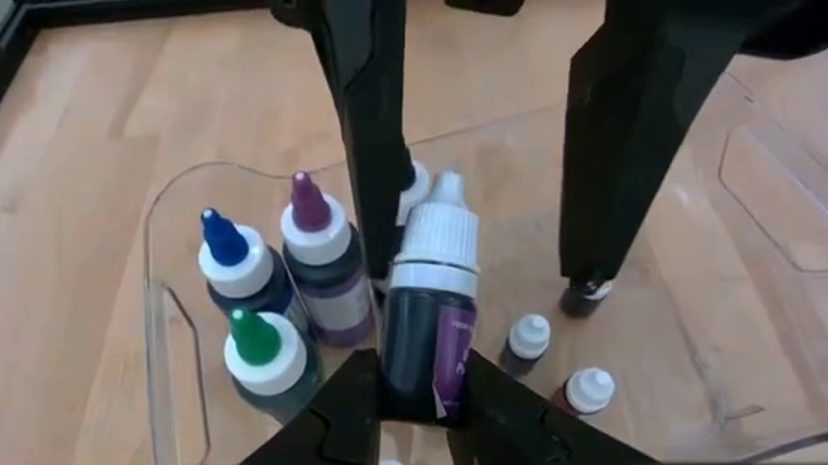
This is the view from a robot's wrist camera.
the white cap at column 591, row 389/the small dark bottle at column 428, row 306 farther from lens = white cap
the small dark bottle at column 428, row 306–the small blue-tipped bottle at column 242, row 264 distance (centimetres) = 11
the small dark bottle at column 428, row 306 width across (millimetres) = 17
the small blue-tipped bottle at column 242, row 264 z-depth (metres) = 0.18
